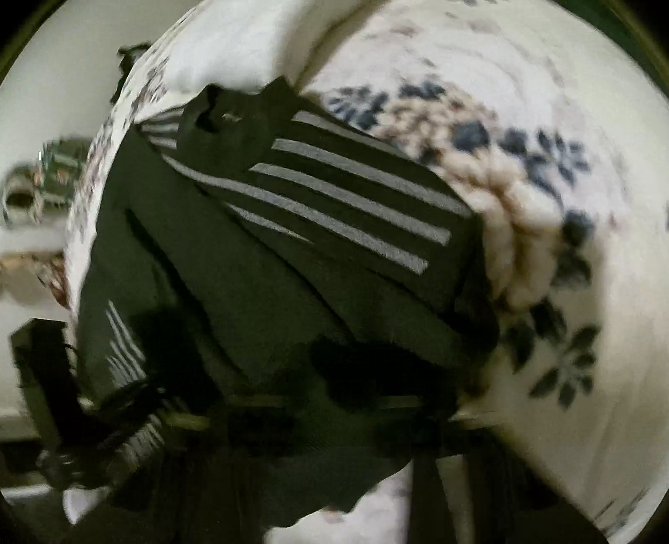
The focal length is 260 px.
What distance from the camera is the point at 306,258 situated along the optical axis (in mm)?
131

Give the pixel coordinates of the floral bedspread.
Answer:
[546, 166]

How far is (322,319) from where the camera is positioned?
12.8 cm

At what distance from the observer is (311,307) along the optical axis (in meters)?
0.130

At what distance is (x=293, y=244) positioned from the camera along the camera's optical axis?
0.439ft

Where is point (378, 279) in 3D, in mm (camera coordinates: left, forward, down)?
(-20, 120, 4)

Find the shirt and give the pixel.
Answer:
[294, 234]

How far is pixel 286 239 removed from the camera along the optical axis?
13.5 cm

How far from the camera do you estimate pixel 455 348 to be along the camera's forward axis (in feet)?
0.349

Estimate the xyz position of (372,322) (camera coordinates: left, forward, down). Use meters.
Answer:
(-0.018, 0.121, 0.024)

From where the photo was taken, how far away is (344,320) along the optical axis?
0.126m

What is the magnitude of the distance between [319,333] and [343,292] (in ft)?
0.077

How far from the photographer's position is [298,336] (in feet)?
0.418
